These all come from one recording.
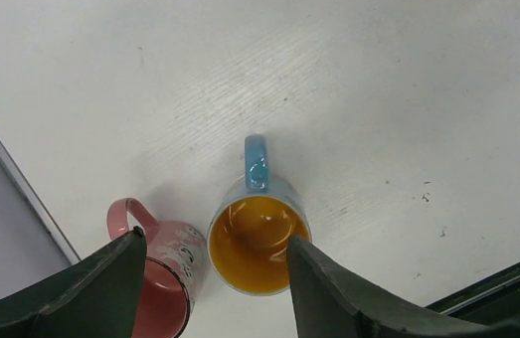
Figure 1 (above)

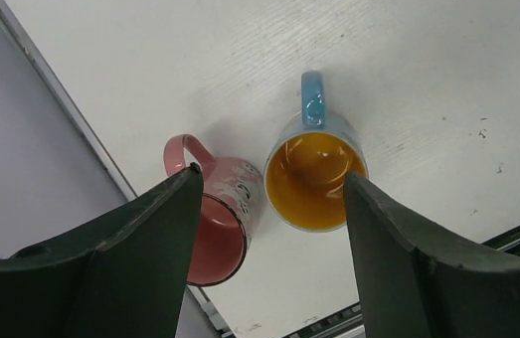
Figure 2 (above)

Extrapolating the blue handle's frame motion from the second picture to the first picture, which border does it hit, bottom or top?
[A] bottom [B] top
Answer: [A] bottom
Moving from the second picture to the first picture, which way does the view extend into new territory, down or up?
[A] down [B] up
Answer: [B] up
